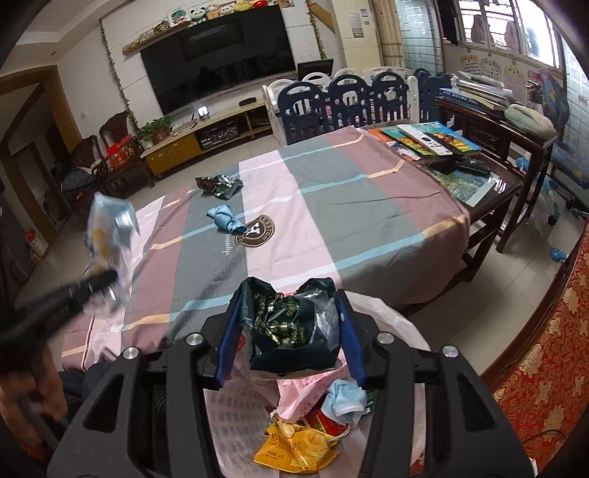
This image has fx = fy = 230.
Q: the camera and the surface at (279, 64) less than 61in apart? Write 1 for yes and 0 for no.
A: 0
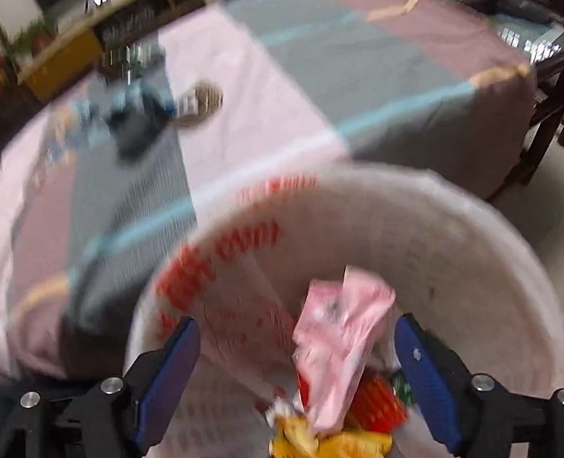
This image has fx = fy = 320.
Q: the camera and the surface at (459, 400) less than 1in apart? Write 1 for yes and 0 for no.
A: 0
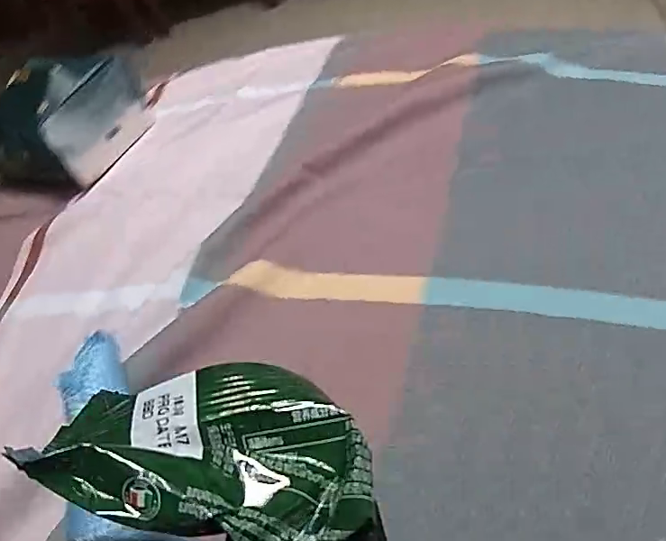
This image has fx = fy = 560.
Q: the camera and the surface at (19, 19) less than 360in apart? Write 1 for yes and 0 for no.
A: 1
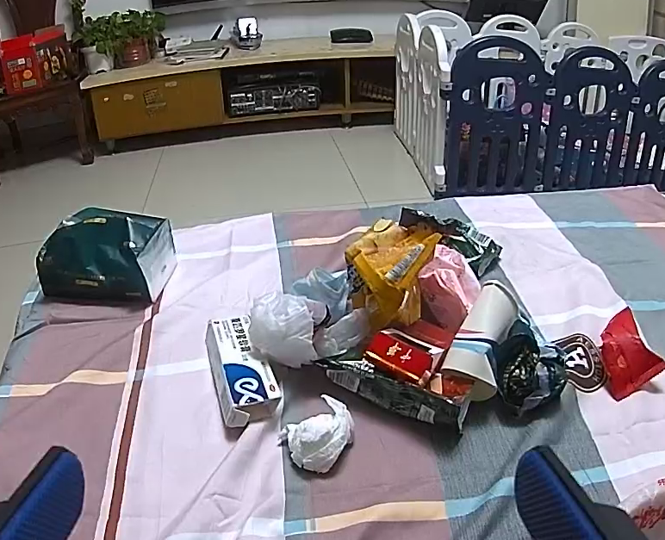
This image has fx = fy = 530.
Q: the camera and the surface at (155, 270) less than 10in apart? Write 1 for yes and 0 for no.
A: 0
